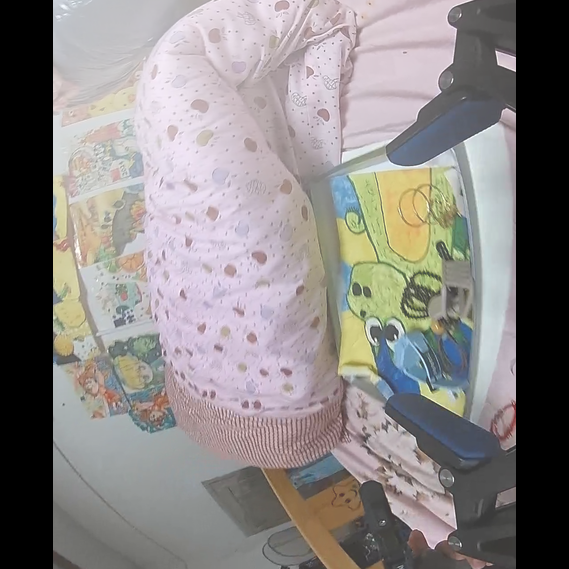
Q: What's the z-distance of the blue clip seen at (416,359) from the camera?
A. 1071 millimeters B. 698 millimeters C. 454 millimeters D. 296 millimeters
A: D.
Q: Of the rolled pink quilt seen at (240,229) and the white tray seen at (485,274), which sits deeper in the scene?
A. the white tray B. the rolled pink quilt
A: B.
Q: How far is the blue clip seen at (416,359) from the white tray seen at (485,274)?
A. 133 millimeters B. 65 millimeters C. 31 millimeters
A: A.
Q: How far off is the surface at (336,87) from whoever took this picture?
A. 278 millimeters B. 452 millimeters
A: A.
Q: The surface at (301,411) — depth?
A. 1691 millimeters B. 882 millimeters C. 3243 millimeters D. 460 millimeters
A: D.
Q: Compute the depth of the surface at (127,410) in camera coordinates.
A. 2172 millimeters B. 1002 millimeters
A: B.
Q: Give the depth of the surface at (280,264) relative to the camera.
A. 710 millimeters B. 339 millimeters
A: B.
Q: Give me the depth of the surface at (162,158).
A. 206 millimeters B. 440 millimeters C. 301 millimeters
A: C.
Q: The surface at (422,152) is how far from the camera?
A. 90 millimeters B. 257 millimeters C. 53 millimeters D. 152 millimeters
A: A.
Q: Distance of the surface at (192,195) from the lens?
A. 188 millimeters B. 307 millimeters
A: B.
